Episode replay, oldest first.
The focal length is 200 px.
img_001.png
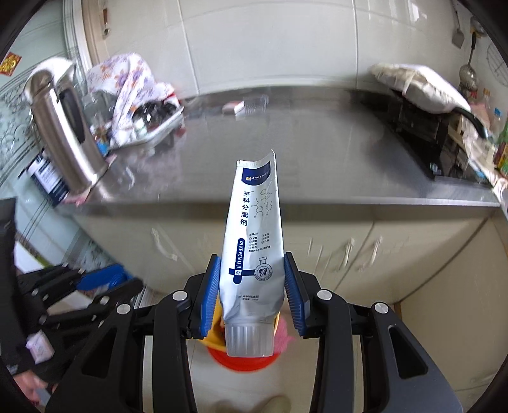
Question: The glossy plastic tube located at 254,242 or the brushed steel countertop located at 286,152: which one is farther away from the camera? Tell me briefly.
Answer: The more distant is the brushed steel countertop.

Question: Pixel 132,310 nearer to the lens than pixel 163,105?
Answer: yes

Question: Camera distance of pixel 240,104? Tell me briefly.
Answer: Maybe 53.0 centimetres.

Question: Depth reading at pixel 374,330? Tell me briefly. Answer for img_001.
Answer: That's 5.3 centimetres.

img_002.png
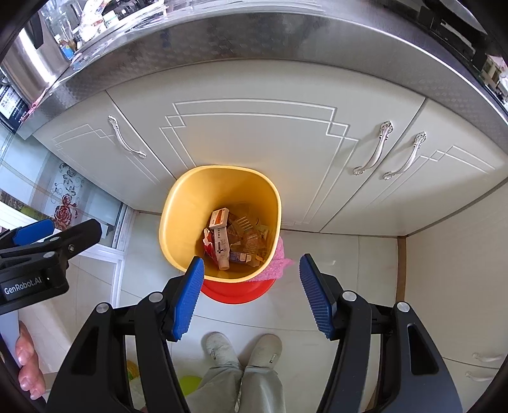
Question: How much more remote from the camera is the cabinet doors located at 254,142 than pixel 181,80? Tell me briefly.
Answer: Roughly 10.9 centimetres farther from the camera.

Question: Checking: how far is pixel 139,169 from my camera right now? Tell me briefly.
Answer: Depth: 41.9 centimetres.

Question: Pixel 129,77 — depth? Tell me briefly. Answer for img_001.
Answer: I'd say 43.3 centimetres.

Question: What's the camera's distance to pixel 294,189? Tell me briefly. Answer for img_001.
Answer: Roughly 26.6 centimetres from the viewpoint.

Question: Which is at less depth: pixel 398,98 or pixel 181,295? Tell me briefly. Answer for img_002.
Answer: Should be pixel 181,295.

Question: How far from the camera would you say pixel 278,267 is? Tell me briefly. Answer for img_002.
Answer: I'd estimate 52.2 centimetres.

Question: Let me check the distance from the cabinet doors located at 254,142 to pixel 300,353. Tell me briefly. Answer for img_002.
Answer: 77.6 centimetres or so.

